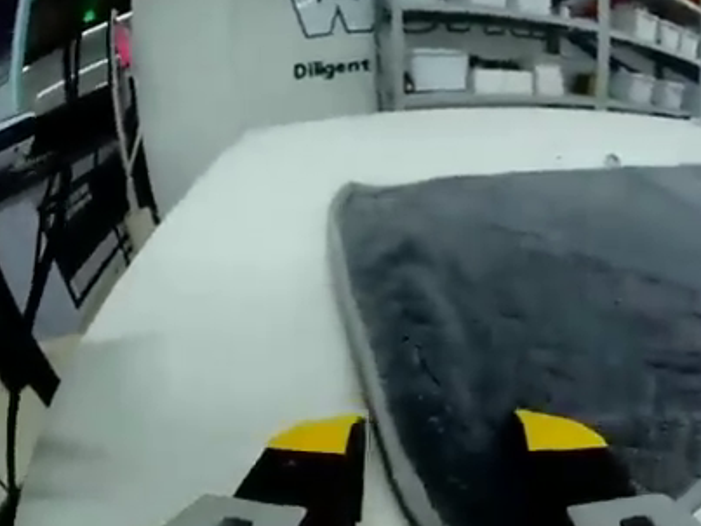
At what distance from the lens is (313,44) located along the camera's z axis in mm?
1345

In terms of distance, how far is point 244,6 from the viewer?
1.222m

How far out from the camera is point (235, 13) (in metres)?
1.231

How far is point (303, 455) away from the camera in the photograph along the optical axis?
0.282ft

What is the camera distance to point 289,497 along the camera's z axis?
70 millimetres

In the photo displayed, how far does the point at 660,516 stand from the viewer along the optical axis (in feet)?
0.130

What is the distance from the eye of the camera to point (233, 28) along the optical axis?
1.262 m

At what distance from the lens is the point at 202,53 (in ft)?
4.236

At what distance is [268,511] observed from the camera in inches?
2.48
